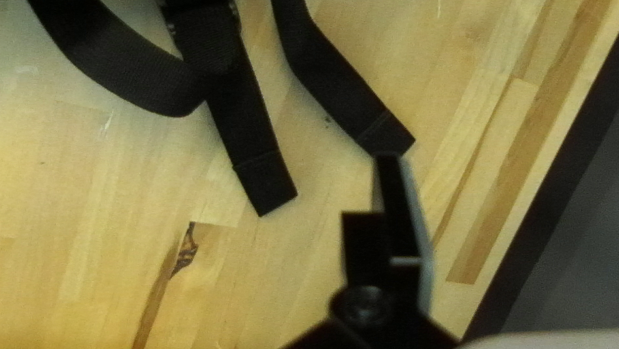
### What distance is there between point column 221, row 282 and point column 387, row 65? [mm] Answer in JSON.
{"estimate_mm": 158}

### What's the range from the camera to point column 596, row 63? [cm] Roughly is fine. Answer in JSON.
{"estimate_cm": 45}

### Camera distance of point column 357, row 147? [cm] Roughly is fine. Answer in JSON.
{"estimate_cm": 40}

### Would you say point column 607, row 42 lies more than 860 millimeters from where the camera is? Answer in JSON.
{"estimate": false}

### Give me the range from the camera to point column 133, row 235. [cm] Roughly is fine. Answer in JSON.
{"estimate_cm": 37}

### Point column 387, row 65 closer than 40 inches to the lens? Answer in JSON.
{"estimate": true}

